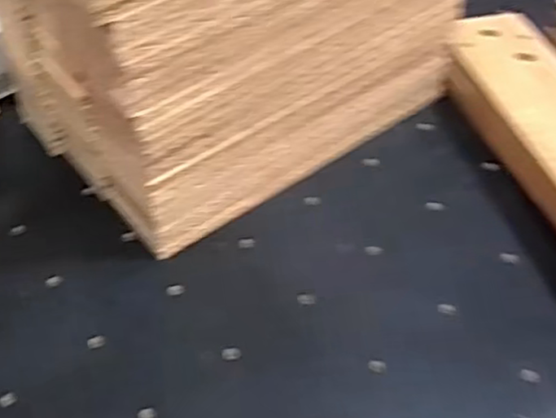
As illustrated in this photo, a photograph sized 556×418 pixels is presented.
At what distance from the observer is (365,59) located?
0.633m

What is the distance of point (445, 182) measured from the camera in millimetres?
683

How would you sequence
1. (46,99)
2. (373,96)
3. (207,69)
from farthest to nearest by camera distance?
(373,96)
(46,99)
(207,69)

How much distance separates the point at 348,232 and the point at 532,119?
0.199m

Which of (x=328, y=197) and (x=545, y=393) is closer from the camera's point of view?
(x=545, y=393)

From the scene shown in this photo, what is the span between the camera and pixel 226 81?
518 millimetres

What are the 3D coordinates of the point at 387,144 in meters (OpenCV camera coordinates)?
(0.111, -0.070, 0.716)

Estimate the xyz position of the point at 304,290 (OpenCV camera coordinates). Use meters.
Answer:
(0.019, 0.068, 0.587)

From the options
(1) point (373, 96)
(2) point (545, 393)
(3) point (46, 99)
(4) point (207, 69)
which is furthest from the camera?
(1) point (373, 96)

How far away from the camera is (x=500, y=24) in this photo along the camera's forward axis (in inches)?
29.09

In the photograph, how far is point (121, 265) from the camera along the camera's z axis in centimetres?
58.7

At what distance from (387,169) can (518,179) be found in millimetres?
116

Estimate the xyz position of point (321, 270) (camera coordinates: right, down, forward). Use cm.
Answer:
(3.5, 5.2, 60.1)

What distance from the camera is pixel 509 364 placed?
0.559 m

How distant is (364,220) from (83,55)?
0.998ft

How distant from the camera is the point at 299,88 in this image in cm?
58.5

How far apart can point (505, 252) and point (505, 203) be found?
0.188ft

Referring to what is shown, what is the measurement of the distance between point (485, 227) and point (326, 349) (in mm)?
200

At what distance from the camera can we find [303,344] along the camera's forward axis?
55.4 cm

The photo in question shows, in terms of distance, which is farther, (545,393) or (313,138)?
(313,138)

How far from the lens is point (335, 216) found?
2.119 feet

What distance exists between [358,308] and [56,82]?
33.4cm

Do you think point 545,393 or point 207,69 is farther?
point 545,393
